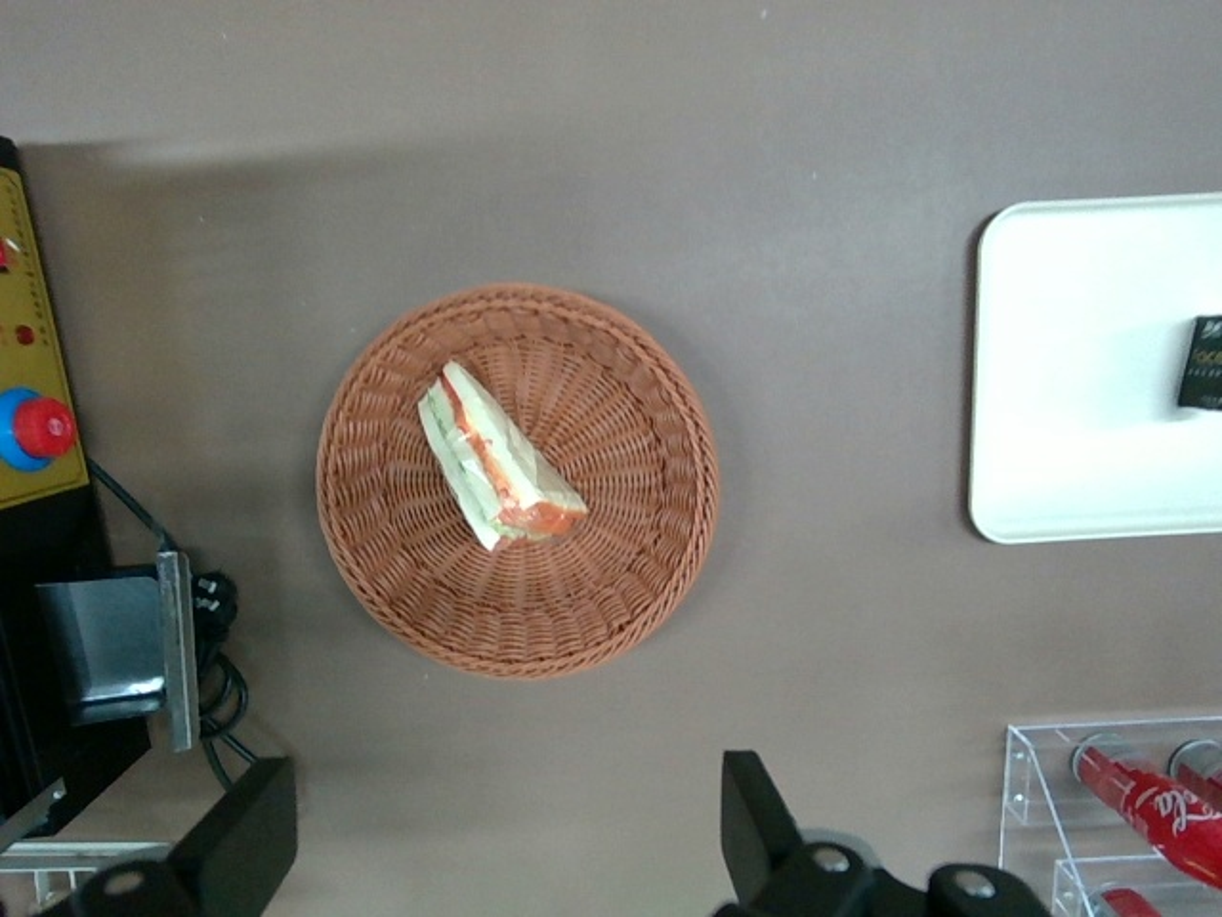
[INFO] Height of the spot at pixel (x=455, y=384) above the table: 5 cm.
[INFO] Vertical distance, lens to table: 59 cm.
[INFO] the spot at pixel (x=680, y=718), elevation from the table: 0 cm.
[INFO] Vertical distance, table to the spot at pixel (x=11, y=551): 8 cm.
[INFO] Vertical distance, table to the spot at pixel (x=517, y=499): 13 cm.
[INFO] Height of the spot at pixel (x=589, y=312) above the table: 6 cm.
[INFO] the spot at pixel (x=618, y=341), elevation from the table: 5 cm.
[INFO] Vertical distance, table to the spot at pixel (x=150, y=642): 5 cm.
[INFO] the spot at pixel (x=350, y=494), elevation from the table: 4 cm.
